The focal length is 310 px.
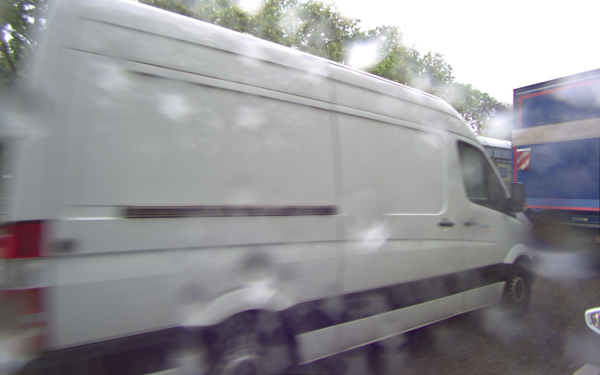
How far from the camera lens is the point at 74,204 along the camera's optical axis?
4.61 feet

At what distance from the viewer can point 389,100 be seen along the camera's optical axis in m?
2.78

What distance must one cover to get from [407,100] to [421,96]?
0.61 ft

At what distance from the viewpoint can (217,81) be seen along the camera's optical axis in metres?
1.91

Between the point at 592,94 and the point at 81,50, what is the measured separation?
27.1 feet

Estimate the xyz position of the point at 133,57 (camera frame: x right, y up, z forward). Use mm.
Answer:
(-901, 678, 1638)

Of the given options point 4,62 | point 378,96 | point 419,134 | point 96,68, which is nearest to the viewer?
point 4,62

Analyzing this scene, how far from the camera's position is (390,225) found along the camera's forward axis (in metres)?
2.60

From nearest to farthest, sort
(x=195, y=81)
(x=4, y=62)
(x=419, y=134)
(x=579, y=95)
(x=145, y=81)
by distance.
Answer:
1. (x=4, y=62)
2. (x=145, y=81)
3. (x=195, y=81)
4. (x=419, y=134)
5. (x=579, y=95)

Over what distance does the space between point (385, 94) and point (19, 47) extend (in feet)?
8.01

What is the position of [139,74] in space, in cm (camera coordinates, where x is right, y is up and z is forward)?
(-89, 61, 169)

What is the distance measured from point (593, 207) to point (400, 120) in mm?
5853

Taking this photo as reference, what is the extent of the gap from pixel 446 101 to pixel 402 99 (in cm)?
61

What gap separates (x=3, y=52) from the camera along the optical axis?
1399mm

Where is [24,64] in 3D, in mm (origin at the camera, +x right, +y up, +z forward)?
(-1257, 543, 1392)

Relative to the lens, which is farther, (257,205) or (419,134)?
(419,134)

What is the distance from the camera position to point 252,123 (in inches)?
80.2

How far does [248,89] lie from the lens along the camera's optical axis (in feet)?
6.59

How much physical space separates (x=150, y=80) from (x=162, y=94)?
3.6 inches

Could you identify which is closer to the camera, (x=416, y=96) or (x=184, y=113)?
(x=184, y=113)

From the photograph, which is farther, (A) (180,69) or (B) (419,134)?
(B) (419,134)

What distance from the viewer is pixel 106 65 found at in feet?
5.28

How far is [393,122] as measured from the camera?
276 cm
